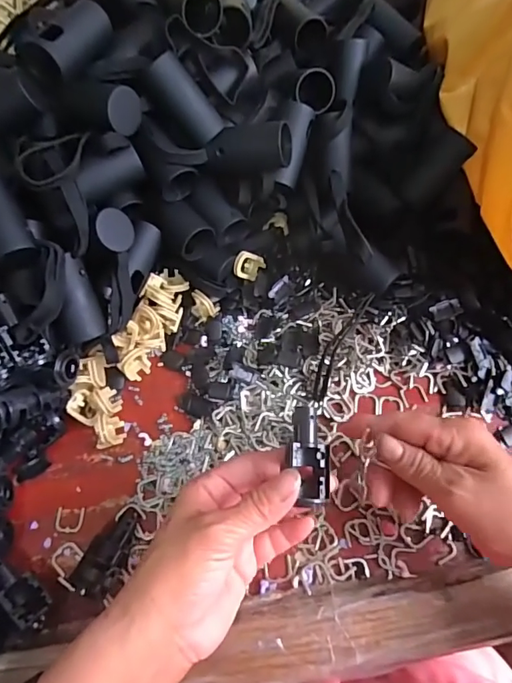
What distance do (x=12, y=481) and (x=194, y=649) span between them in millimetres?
191

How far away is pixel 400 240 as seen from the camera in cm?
39.3

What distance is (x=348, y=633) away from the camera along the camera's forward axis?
11.66 inches

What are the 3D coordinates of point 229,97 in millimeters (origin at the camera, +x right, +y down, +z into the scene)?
(-20, -184, 364)

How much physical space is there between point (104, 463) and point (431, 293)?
11.10 inches

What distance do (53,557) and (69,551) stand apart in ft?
0.04

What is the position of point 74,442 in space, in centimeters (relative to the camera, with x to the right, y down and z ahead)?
(-13.5, 7.5, 35.9)

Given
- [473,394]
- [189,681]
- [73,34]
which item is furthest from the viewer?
[473,394]

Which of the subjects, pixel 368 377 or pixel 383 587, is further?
pixel 368 377

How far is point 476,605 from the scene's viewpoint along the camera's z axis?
304mm

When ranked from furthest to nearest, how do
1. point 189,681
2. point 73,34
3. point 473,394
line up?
point 473,394 → point 73,34 → point 189,681

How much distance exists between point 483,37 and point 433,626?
41.9 cm

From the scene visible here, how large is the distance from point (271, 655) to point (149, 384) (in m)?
0.20

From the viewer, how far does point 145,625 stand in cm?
22.2

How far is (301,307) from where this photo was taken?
15.03 inches

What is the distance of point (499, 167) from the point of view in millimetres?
339

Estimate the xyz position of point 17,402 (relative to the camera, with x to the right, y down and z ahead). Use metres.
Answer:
(-0.157, 0.040, 0.317)

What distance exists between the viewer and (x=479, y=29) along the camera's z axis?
1.204ft

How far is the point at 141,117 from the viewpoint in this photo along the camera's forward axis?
33.7 centimetres

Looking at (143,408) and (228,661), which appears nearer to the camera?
(228,661)

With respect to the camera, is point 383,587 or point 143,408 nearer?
point 383,587

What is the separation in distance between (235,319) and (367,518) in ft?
0.58

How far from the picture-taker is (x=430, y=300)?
37.8 cm
